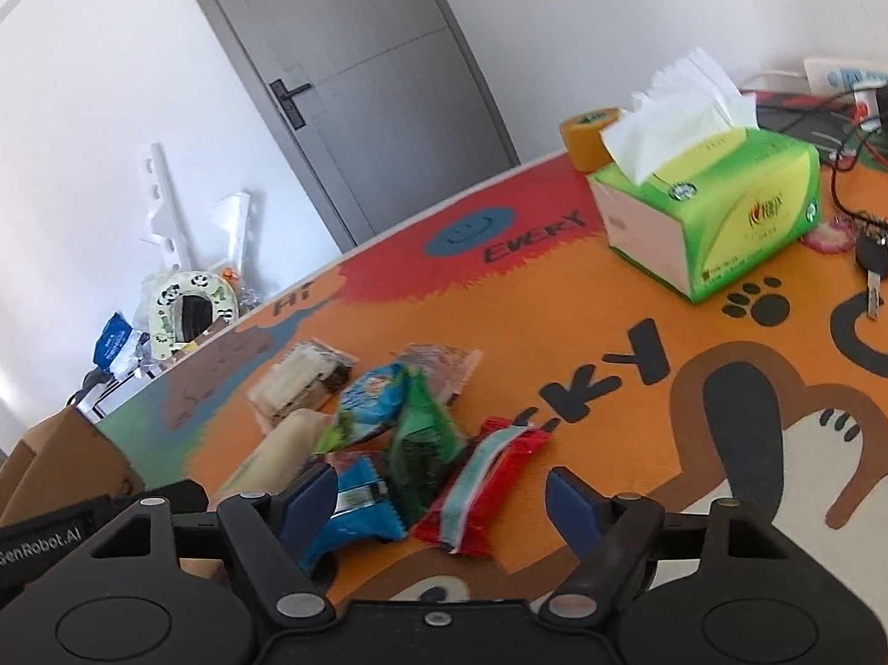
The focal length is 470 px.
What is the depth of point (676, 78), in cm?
22.3
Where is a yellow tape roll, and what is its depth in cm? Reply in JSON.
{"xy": [581, 131], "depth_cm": 42.2}
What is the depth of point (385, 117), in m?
1.696
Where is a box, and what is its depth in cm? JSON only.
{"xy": [735, 198], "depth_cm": 19.7}
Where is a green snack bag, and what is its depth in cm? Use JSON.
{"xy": [426, 446], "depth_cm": 19.3}
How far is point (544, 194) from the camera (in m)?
0.440
